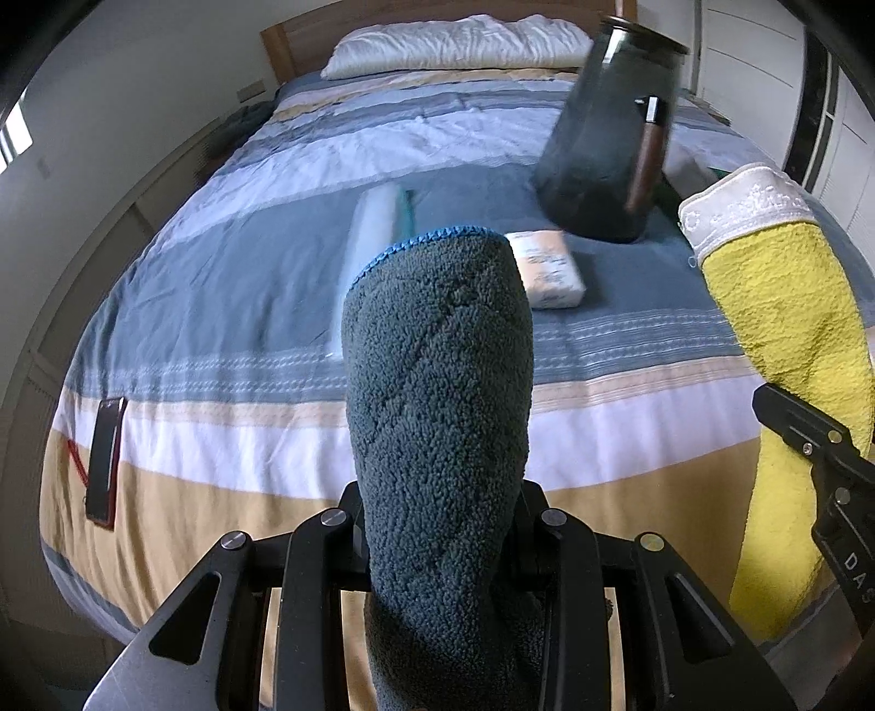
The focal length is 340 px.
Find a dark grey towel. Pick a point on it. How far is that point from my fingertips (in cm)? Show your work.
Where the fingertips would meet: at (441, 461), depth ≈ 13.1 cm
Dark grey towel: at (436, 317), depth ≈ 8.4 cm
Forward = object depth − fingertip depth = 8.4 − 13.1 = -4.7 cm
Right of the fingertips ≈ -0.1 cm
Down from the fingertips ≈ -4.8 cm
Distance = √(forward² + right² + down²) = √((-4.7)² + (-0.1)² + (-4.8)²) = 6.7 cm
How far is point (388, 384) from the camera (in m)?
0.081
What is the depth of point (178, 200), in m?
1.068
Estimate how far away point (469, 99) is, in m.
0.638
